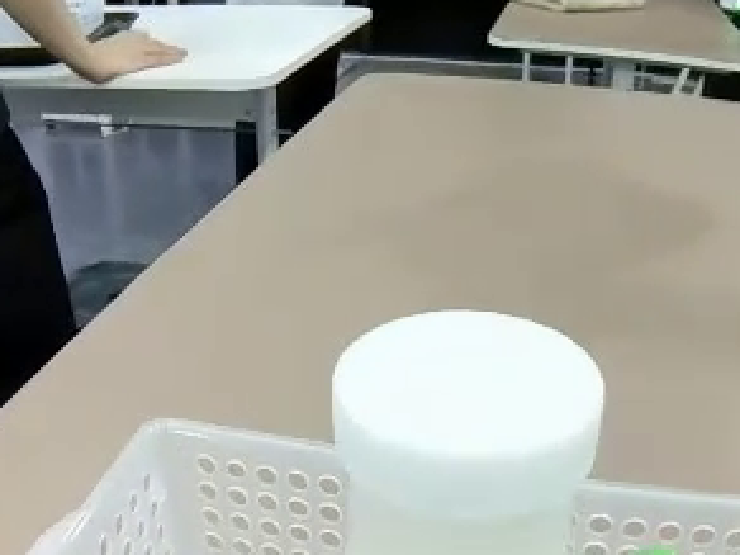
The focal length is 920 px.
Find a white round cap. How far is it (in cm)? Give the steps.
Position in the image: (467, 411)
Opposite edges: (335, 414), (601, 414)
Size in the image = 601 - 335 = 266 px
Real size ≈ 4.7 cm
Distance from the camera = focal length × real size / size in the image = 920 × 4.7 / 266 = 16.3 cm
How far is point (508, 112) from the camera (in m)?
0.964
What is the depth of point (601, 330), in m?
0.548
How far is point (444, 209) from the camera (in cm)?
71.8
